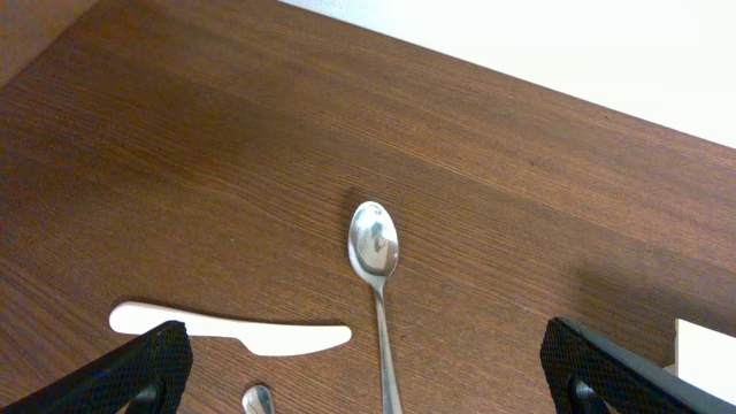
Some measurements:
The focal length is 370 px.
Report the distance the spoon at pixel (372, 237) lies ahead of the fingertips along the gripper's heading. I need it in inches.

Close to 7.3 inches.

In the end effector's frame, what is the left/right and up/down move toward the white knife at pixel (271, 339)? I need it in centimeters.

Shift 7.2 centimeters to the left and 13.7 centimeters down.

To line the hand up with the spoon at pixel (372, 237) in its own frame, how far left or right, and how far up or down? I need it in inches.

In the gripper's frame, pointing the fingers straight at the spoon at pixel (372, 237) calls for a shift of 0.1 inches to the right and 3.1 inches down.

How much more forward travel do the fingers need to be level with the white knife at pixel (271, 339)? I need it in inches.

Close to 5.3 inches.

